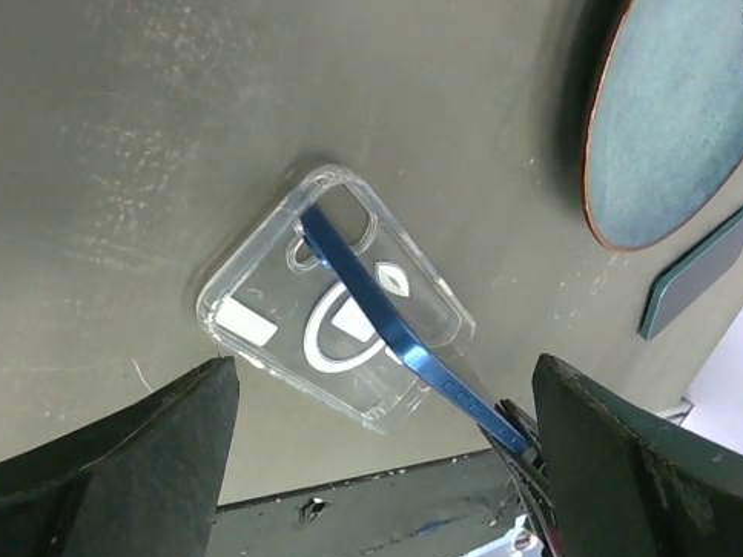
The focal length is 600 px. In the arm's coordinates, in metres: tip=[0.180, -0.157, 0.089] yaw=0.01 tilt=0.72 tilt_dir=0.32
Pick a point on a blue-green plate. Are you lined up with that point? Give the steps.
Blue-green plate: pixel (720, 22)
Where the gripper would land, going straight down: (237, 234)
Error right in the image ≈ 0.273 m
Error up in the image ≈ 0.021 m
Image right, in the arm's axes = (cos(yaw), sin(yaw)) = (cos(0.01), sin(0.01)) = (1.000, 0.010)
Image up, in the arm's axes = (-sin(yaw), cos(yaw)) = (-0.010, 1.000)
Move = error right · image right + error up · image up = 0.273 · (1.000, 0.010) + 0.021 · (-0.010, 1.000) = (0.273, 0.024) m
New position = tip + move = (0.180, -0.157) + (0.273, 0.024) = (0.453, -0.133) m
Distance to move = √(0.273² + 0.024²) = 0.274 m
Lined up (within 0.02 m)? 0.274 ≥ 0.02, so no
